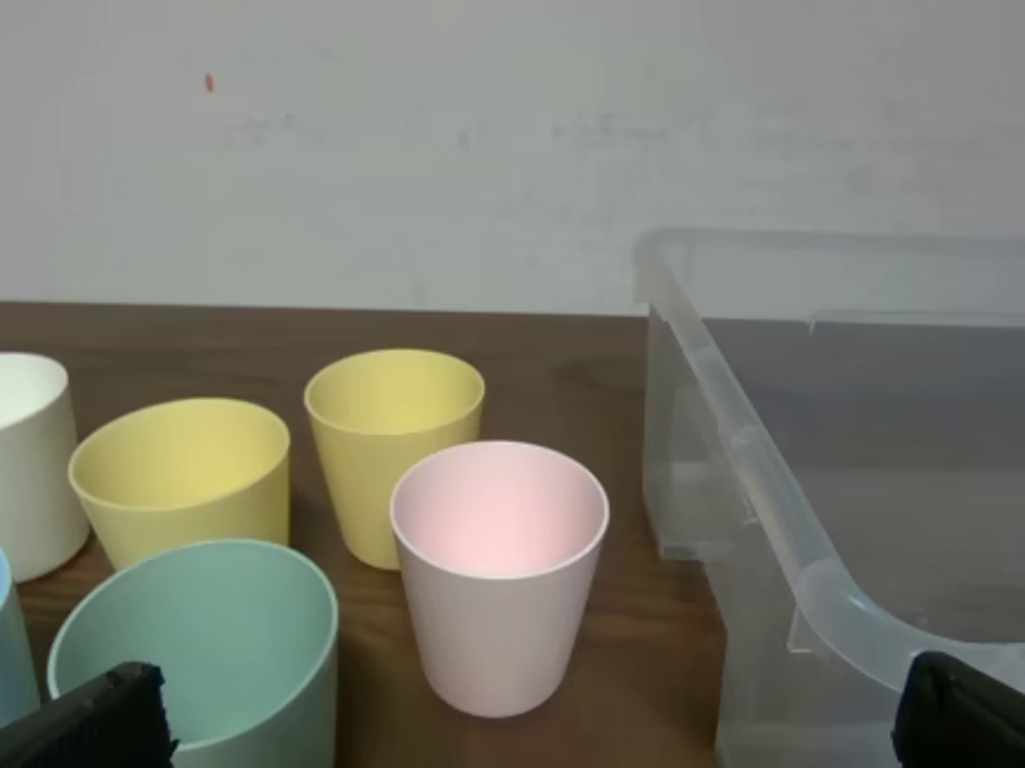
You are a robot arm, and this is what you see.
Q: Is the pixel column number of the mint cup at (220, 613) lower than that of the image's centre column?
A: yes
Q: In a left-right flipped copy of this picture, which side would the mint cup at (220, 613) be on relative to the pink cup at (499, 504), left or right?
A: right
